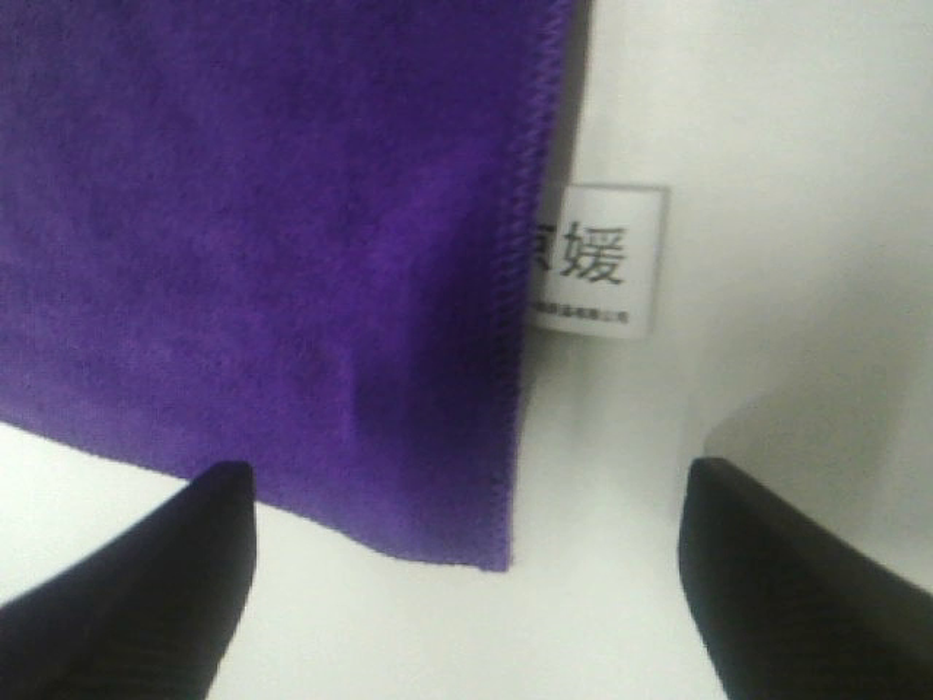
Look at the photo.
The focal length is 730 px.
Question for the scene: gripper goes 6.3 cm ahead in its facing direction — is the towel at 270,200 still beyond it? No.
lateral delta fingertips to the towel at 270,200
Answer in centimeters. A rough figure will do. Compared with the fingertips, the towel at 270,200 sits off to the side by 3 cm left.
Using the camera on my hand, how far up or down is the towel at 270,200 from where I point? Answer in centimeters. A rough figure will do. In tool coordinates, the vertical delta from the gripper's pointing axis to the towel at 270,200 is 5 cm up.
